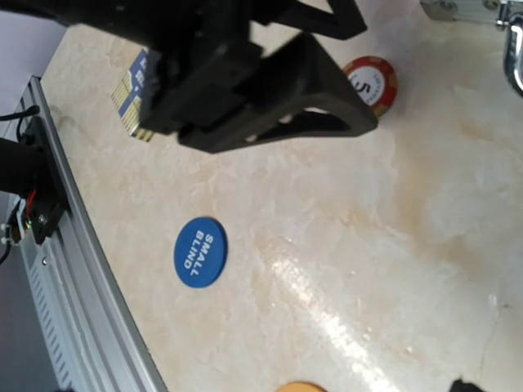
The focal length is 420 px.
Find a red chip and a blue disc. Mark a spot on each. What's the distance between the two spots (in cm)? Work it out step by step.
Red chip: pixel (371, 73), depth ≈ 22.5 cm
Blue disc: pixel (200, 248), depth ≈ 27.8 cm
Difference in the image plane ≈ 14.6 cm
Depth difference = 27.8 − 22.5 = 5.3 cm
Total distance = √(difference in the image plane² + depth difference²) = √(14.6² + 5.3²) = 15.5 cm
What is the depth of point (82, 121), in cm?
44.6
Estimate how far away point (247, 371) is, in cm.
23.8
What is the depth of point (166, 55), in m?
0.147
